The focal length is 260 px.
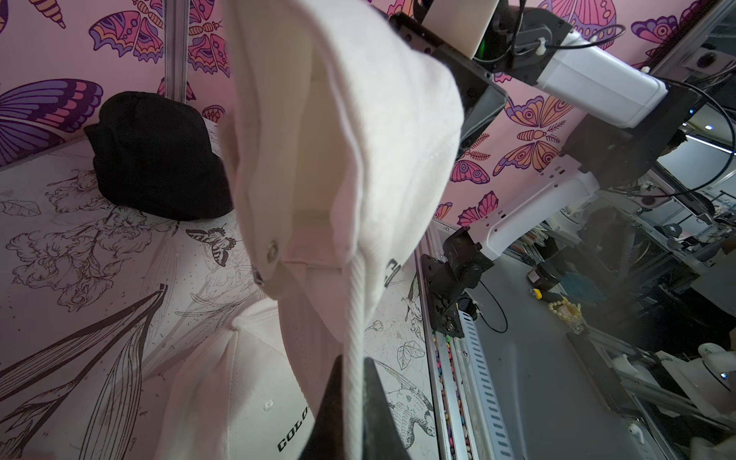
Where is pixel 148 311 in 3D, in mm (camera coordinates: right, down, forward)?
(-262, 102, 327)

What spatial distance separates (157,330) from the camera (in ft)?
1.037

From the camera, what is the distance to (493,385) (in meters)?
0.470

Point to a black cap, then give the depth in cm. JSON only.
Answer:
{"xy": [155, 159], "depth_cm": 38.6}

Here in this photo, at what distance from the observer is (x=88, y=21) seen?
0.439 meters

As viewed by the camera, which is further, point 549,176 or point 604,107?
point 549,176

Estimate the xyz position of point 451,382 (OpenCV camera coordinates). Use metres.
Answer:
(0.164, 0.253, 0.441)

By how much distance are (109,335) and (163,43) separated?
0.629 metres

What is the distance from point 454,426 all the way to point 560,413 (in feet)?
0.851

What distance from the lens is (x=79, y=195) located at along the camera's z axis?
394mm

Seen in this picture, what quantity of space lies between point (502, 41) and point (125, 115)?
0.489 meters

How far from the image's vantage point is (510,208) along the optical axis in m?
0.456

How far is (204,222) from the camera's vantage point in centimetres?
45.5

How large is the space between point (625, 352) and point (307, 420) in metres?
0.895

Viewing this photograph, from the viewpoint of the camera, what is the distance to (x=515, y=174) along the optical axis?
28.60 inches

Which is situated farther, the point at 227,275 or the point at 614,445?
the point at 614,445

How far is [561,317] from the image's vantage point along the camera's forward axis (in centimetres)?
71.1

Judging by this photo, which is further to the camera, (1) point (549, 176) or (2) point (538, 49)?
(1) point (549, 176)
